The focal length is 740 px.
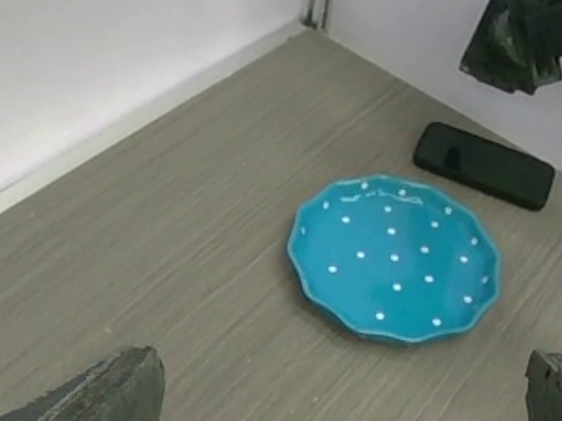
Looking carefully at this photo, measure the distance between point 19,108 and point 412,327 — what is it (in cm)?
40.8

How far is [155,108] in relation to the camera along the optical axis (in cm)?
81.6

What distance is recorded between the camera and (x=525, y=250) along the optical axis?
2.363 feet

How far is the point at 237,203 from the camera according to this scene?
2.385 ft

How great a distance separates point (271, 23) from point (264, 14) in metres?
0.025

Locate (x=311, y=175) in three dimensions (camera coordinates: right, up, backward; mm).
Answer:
(32, 35, -765)

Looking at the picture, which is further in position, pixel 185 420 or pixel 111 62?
pixel 111 62

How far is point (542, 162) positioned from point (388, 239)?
233 millimetres

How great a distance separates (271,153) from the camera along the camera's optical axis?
0.782 m

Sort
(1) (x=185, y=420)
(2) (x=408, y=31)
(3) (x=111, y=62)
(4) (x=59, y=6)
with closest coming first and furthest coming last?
(1) (x=185, y=420) < (4) (x=59, y=6) < (3) (x=111, y=62) < (2) (x=408, y=31)

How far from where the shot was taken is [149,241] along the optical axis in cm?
68.4

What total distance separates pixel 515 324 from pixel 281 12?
1.676 feet

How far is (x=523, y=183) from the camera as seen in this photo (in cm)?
77.5

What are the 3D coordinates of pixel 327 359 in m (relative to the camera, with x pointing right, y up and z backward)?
(0.040, -0.125, -0.610)

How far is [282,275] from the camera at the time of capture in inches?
26.33

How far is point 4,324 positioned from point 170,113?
300 mm

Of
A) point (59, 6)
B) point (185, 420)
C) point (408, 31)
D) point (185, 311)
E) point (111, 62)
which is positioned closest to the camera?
point (185, 420)

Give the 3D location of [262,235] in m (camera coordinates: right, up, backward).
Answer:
(-0.016, -0.025, -0.700)

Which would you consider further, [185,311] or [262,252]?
[262,252]

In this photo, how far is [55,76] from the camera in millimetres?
721

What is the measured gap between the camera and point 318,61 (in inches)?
35.81

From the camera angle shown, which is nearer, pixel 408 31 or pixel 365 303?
pixel 365 303

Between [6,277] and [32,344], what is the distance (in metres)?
0.075
